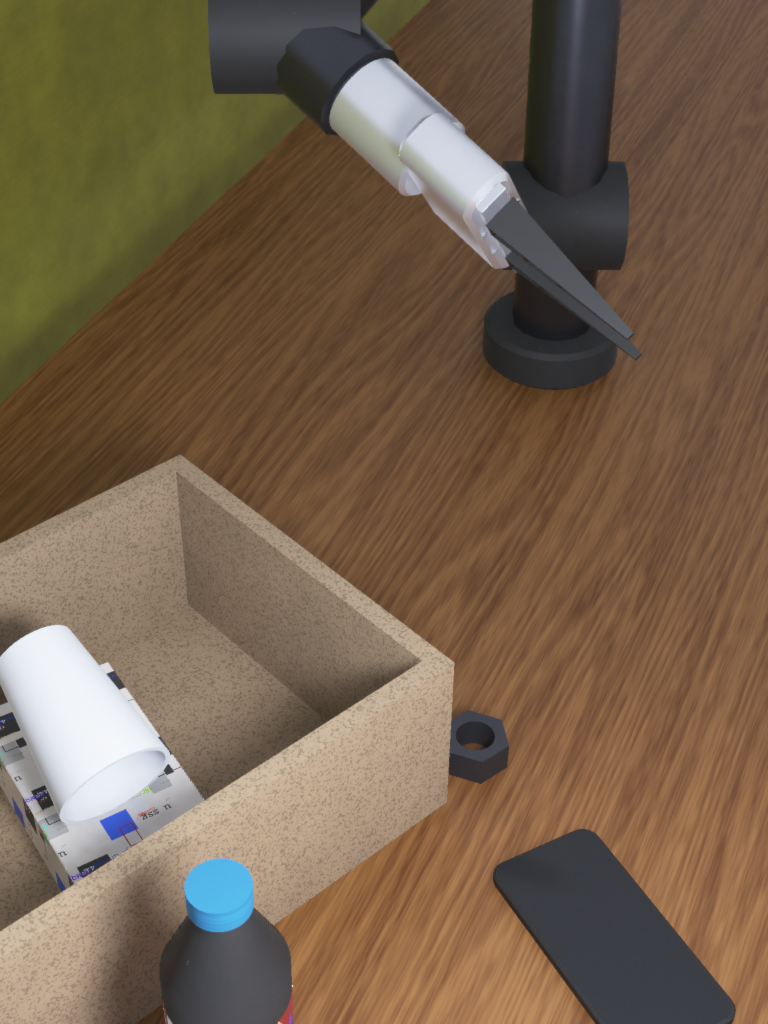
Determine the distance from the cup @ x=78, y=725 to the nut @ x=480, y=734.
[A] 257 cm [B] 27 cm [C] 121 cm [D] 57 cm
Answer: B
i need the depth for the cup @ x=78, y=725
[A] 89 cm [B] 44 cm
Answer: A
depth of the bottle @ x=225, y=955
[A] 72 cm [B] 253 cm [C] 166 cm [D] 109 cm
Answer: A
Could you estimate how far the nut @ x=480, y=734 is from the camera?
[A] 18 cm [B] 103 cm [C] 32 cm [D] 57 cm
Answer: B
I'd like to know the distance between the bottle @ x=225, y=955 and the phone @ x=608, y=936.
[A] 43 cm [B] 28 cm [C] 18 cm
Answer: B
